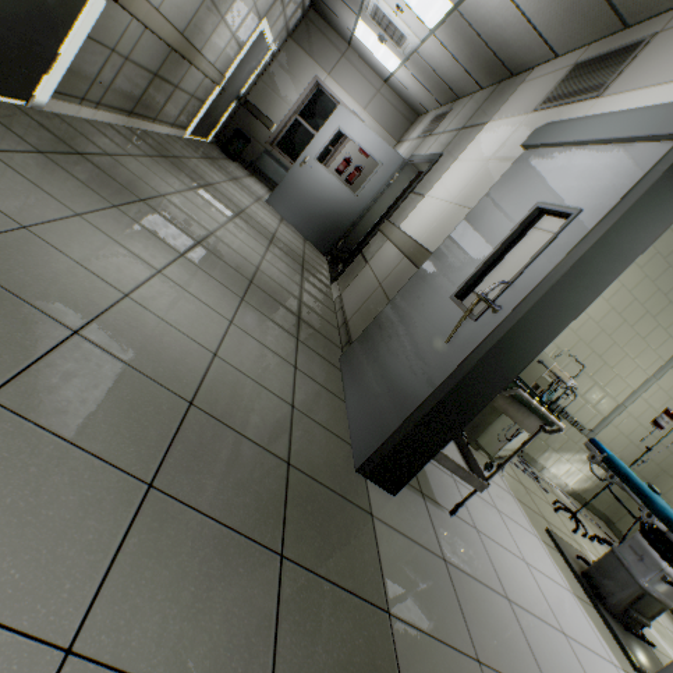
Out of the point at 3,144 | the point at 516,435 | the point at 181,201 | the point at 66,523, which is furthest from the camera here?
the point at 181,201

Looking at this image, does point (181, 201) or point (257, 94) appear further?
point (257, 94)

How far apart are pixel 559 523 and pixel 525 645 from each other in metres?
2.71

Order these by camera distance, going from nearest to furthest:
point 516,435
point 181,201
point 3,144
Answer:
1. point 3,144
2. point 516,435
3. point 181,201

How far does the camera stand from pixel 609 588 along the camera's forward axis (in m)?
3.28

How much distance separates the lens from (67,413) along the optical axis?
1411 millimetres

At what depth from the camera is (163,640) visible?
1.08 m

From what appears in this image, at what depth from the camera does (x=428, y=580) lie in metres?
2.03

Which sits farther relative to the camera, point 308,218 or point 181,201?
point 308,218

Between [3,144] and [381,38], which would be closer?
[3,144]

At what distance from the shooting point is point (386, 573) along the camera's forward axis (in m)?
1.86

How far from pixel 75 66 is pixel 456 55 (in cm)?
446

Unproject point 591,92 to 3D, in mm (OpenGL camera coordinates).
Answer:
(1786, 1705, -3011)

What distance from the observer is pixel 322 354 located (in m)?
3.51

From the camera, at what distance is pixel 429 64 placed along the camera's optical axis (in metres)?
6.65

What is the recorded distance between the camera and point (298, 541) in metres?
1.65

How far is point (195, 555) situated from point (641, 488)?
136 inches

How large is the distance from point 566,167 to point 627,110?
384 millimetres

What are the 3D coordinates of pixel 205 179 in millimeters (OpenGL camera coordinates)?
(-1675, 2039, -5838)

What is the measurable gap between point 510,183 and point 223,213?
316cm

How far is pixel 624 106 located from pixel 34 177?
11.1ft

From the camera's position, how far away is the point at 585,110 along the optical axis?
2.93 m

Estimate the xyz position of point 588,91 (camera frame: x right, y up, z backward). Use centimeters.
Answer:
(180, 174, -307)
